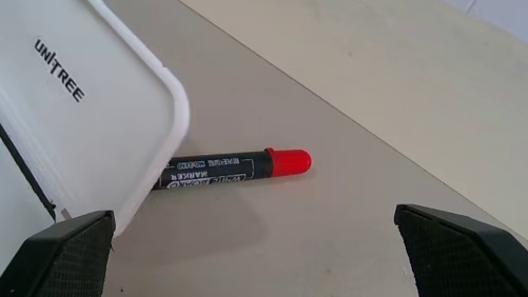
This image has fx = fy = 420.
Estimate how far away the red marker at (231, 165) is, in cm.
24.9
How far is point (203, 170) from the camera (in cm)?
24.1
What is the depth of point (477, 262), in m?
0.071
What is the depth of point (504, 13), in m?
0.579
